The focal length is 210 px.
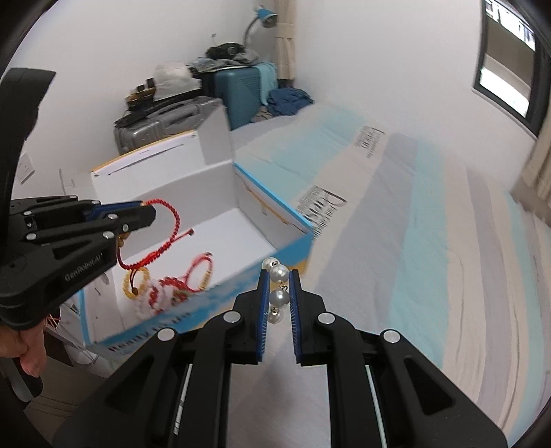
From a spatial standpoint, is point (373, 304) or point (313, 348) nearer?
point (313, 348)

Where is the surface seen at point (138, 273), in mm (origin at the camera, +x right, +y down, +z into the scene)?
(-272, 93, 329)

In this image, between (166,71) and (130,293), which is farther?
(166,71)

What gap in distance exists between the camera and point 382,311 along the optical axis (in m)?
0.322

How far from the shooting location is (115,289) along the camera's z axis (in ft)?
0.982

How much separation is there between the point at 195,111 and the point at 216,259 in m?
0.636

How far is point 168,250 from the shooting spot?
380 millimetres

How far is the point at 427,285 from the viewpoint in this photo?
36.2cm

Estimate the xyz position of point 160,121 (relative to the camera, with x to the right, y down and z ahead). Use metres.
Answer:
(-0.422, -0.359, 0.588)

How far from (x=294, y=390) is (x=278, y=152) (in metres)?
0.671

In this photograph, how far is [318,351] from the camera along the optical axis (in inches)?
2.46

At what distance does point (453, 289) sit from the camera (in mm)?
353

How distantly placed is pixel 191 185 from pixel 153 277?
187 mm

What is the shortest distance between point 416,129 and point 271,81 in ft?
2.578

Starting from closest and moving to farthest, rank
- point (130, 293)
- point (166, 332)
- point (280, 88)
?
point (166, 332)
point (130, 293)
point (280, 88)

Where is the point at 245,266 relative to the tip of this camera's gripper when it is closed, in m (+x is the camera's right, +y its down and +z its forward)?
(-0.065, 0.037, 0.240)

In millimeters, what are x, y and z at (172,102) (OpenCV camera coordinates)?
(-435, -488, 662)

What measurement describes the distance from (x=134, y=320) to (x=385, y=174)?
2.630 ft

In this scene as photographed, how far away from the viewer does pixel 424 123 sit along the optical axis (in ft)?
2.619

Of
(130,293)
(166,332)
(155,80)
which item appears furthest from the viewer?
(155,80)

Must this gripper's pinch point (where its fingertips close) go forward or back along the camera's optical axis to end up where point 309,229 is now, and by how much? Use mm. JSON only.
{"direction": "forward", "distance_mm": 159}

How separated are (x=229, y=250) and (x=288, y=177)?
297mm

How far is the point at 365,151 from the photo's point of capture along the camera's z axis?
765 mm

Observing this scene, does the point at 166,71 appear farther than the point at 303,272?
Yes

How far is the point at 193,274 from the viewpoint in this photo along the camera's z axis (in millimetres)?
346

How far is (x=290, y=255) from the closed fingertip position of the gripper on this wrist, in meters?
0.151

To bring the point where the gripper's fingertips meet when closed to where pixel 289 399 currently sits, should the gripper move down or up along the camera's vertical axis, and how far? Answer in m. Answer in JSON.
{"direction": "down", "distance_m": 0.204}
